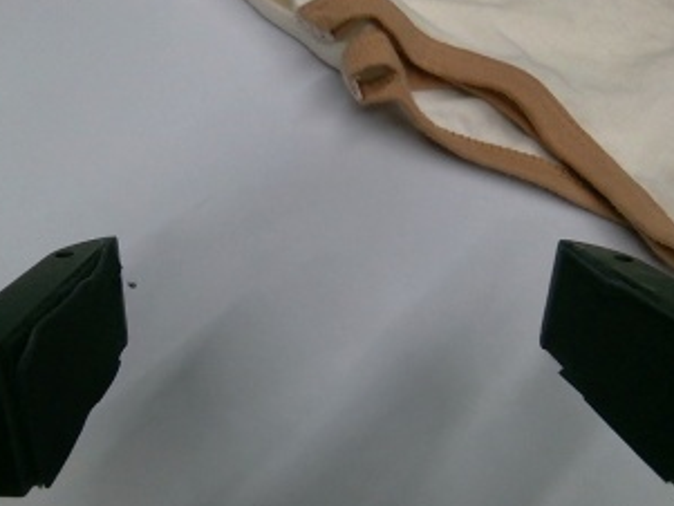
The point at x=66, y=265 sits 7.7 centimetres from the camera.
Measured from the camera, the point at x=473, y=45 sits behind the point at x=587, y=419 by 4.0 centimetres.
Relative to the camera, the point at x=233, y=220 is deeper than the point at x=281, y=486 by 2.5 centimetres.
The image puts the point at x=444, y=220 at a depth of 13.9 centimetres.
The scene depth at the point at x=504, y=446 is 11.5 centimetres.
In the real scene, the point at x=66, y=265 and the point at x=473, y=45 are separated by 14.1 centimetres, point to point.
